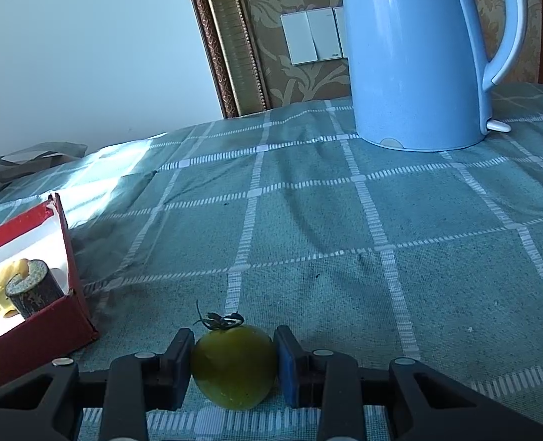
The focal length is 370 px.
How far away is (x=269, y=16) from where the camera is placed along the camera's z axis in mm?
548

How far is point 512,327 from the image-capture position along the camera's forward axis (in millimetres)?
145

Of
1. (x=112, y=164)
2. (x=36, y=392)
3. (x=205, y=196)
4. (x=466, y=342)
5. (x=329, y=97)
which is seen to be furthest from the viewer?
(x=329, y=97)

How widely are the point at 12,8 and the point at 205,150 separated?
622mm

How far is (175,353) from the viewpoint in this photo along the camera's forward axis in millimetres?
102

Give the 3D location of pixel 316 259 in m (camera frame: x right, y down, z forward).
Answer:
(0.026, 0.022, 0.219)

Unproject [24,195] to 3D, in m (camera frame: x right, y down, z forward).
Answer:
(-0.375, -0.045, 0.482)

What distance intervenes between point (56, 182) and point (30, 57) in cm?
37.1

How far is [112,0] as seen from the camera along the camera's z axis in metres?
0.561

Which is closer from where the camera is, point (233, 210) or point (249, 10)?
point (233, 210)

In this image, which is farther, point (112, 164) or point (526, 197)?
point (112, 164)

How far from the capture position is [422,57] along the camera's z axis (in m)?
0.294

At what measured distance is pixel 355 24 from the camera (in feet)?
1.065

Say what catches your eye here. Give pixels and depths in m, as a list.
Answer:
- checked cloth [436, 236]: 0.215 m
- green tomato [234, 365]: 0.115 m

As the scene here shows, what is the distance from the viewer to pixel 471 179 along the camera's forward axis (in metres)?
0.267

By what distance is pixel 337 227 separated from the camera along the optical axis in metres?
0.246

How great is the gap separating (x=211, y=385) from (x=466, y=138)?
320 mm

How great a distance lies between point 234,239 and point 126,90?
530mm
